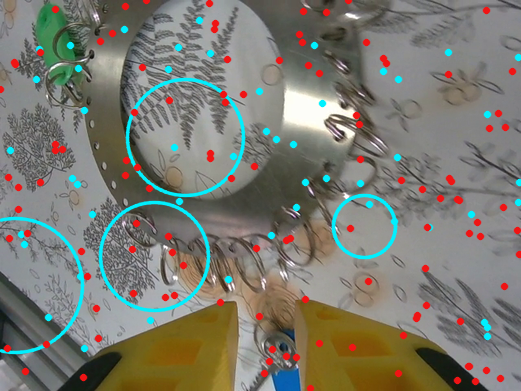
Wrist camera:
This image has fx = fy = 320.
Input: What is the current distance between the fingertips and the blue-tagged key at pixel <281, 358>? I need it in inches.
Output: approx. 2.4 in
